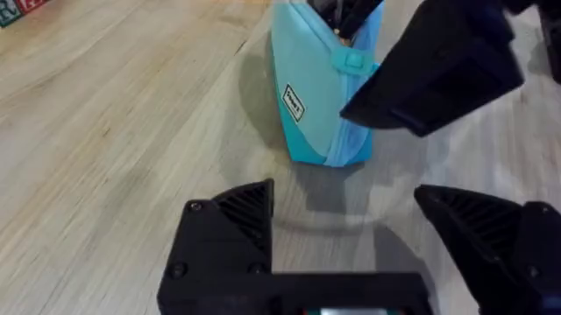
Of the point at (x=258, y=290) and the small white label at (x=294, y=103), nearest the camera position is the point at (x=258, y=290).
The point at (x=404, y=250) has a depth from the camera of 10 inches.
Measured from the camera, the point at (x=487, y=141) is 13 inches away.
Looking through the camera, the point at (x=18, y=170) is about 10 inches away.
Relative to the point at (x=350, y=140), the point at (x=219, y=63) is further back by 4 inches.
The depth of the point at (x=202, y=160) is 11 inches.
